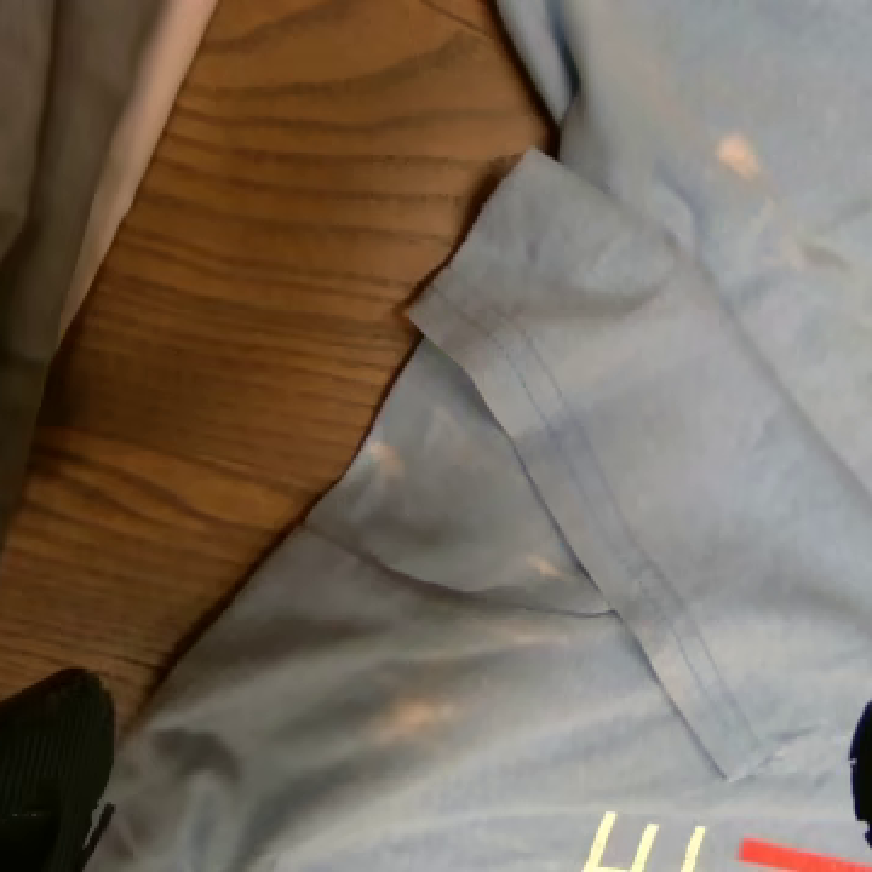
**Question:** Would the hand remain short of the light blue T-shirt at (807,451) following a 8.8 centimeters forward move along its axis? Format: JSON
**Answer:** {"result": true}

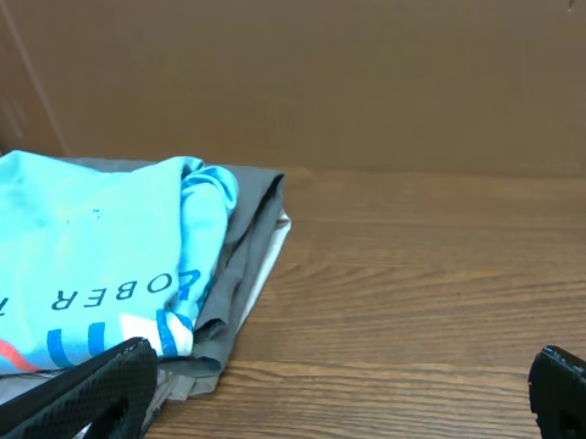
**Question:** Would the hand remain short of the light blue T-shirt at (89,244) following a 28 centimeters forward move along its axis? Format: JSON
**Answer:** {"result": false}

